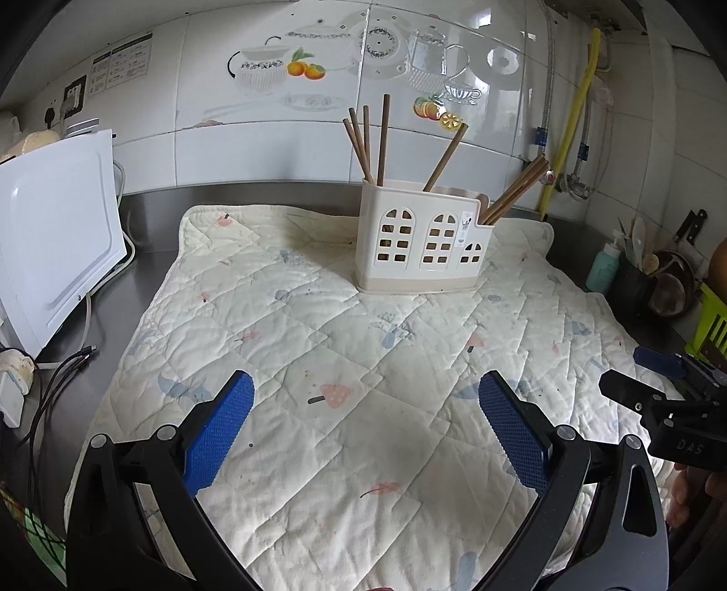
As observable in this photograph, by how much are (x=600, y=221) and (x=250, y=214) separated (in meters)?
0.844

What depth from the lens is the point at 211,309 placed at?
30.5 centimetres

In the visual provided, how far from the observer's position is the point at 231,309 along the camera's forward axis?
31.1 centimetres

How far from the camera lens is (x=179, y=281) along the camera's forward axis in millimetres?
346

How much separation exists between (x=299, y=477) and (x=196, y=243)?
429 millimetres

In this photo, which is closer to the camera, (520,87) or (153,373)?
(153,373)

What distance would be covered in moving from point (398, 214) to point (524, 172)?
17.9 centimetres

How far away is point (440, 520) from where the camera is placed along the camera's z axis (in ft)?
0.463

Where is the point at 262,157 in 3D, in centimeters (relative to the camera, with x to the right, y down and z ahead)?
(-18.2, -23.9, 42.3)

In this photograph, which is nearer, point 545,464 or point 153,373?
point 545,464

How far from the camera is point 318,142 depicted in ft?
1.409

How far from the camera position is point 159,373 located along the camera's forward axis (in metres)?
0.209

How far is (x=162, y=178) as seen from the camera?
0.394m

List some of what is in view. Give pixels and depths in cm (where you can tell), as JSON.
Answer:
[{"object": "quilted mat", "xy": [345, 363], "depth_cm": 26.4}, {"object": "green rack", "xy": [714, 328]}, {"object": "cream utensil holder", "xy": [420, 240], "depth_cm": 35.0}, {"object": "white appliance", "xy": [54, 237]}]

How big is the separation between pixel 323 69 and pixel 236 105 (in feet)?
0.527

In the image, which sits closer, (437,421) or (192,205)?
(437,421)

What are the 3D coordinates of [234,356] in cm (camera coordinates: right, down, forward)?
(-13.0, 6.2, 25.0)

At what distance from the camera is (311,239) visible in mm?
481
